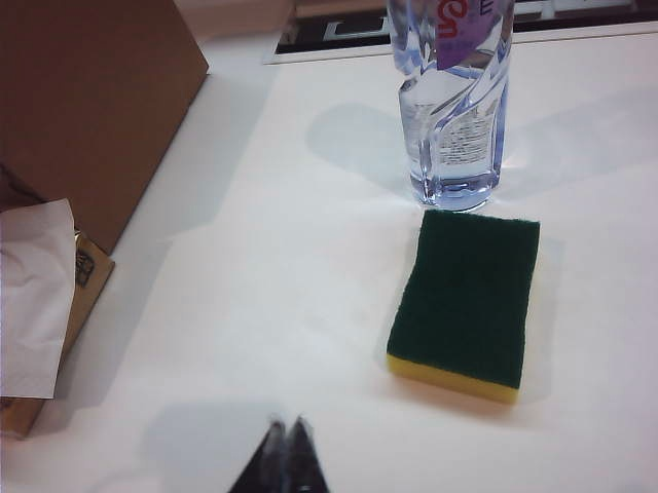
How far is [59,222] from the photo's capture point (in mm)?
317

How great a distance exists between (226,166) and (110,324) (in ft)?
0.519

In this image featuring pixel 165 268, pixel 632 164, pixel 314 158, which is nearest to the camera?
pixel 632 164

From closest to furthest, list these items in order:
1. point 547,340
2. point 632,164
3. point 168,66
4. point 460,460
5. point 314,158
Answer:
point 460,460
point 547,340
point 632,164
point 314,158
point 168,66

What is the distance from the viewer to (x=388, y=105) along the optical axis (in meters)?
0.406

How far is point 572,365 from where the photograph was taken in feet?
0.836

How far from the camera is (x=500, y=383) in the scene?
23.4cm

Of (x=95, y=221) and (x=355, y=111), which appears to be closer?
(x=95, y=221)

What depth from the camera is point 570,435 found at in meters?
0.236

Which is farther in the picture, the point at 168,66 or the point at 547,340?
the point at 168,66

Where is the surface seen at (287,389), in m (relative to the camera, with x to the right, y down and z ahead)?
(-0.029, 0.088, 0.283)

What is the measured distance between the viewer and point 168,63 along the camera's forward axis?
16.88 inches

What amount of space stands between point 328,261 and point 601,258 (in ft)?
0.565

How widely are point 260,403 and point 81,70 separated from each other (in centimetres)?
26.8

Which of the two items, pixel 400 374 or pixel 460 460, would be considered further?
pixel 400 374

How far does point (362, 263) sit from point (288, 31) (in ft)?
1.031

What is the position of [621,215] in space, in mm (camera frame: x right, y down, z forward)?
(182, -19, 299)

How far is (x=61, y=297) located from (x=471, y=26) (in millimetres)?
289

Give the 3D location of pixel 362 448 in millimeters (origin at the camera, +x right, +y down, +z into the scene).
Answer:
(15, 110, 255)

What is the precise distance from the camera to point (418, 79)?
9.62 inches

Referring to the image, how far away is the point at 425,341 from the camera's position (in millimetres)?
253

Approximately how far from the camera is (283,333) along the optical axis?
12.01 inches

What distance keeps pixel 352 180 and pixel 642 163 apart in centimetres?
20.0
